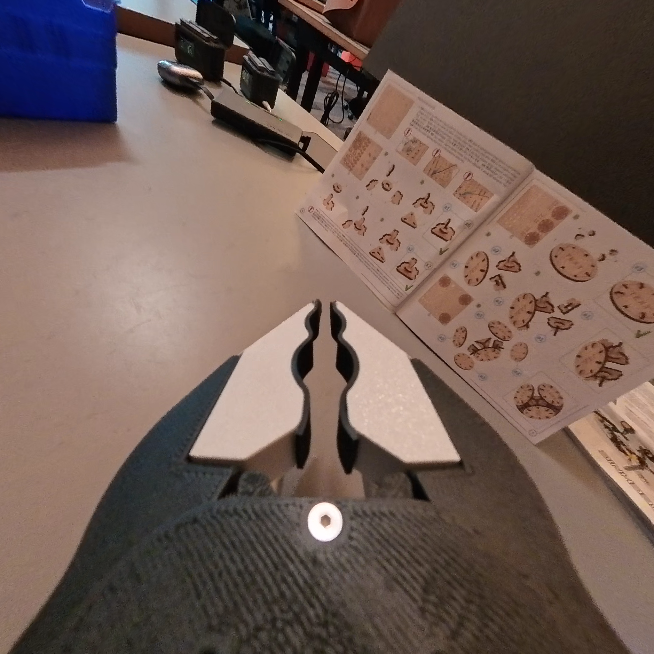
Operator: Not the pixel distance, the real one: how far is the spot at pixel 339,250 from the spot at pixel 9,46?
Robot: 32 cm
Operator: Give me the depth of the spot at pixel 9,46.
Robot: 22 cm
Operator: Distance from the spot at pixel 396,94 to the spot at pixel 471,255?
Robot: 18 cm
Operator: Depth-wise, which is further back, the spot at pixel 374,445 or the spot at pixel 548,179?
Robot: The spot at pixel 548,179
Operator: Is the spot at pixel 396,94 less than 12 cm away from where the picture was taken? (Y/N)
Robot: N
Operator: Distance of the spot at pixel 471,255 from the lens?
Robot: 26 cm
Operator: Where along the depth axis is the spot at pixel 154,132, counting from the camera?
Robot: 34 cm
